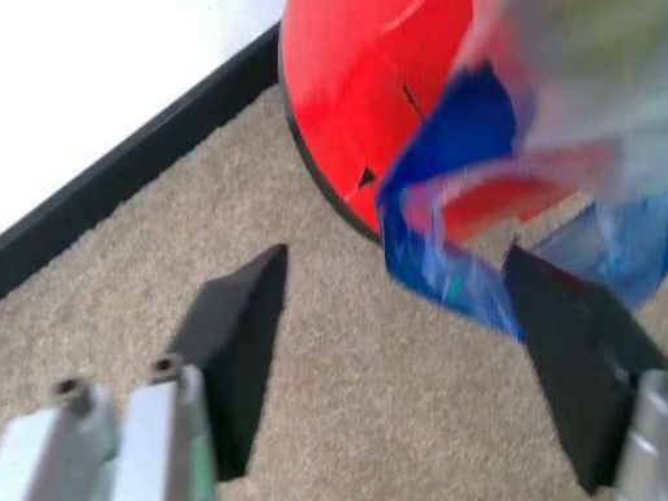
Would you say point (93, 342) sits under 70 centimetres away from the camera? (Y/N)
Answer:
Y
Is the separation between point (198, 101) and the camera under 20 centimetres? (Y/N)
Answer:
N
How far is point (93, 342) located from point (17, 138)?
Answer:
15.0 centimetres
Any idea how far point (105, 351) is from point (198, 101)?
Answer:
20.5 centimetres
